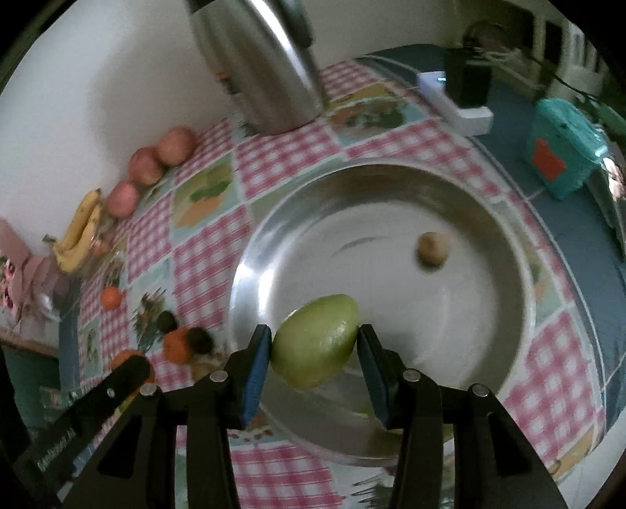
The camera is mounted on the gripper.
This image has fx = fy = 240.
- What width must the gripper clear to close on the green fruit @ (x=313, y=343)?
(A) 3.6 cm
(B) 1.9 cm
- A
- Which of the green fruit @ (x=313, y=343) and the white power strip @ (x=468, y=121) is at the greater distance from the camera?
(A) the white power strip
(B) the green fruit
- A
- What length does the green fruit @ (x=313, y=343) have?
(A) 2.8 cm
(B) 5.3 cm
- B
